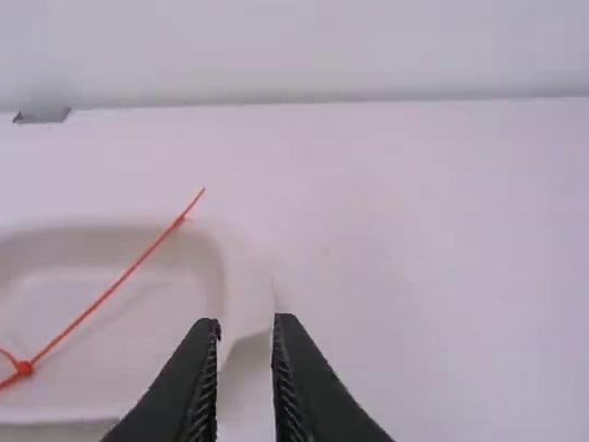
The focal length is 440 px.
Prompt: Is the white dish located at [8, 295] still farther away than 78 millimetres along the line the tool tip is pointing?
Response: Yep

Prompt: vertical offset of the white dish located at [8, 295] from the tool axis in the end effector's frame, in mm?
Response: 138 millimetres down

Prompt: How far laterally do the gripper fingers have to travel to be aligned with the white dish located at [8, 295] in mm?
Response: 173 millimetres left

